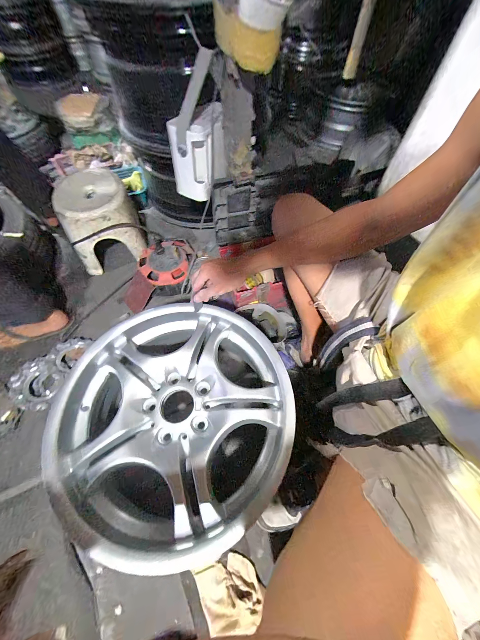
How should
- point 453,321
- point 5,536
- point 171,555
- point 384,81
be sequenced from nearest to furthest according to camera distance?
point 453,321, point 171,555, point 5,536, point 384,81

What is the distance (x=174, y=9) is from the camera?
472 mm

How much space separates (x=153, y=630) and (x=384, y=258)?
847 mm

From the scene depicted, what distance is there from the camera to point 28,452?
0.575m

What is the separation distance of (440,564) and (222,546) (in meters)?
0.274

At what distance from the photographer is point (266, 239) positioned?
762mm

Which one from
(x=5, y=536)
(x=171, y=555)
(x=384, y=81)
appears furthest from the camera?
(x=384, y=81)

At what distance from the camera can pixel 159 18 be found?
0.490 meters

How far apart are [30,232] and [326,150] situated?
46.48 inches

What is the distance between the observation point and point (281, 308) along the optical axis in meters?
0.813

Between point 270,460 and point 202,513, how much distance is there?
0.143 meters

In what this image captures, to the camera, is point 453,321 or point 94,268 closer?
point 453,321

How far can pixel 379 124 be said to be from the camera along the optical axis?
898 mm

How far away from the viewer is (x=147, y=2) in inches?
17.28

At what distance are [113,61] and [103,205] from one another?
0.342 meters

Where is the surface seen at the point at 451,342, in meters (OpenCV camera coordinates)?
(0.212, 0.023, 0.231)

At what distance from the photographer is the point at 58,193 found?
0.673 metres

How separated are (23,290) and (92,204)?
34.1 cm

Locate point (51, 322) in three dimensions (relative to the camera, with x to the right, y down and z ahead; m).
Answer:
(-0.579, 0.007, 0.708)

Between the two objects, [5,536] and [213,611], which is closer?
[213,611]

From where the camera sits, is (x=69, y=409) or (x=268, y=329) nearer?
(x=69, y=409)

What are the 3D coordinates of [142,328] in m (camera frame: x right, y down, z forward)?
(-0.234, 0.021, 0.553)

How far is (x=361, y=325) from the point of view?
402 mm
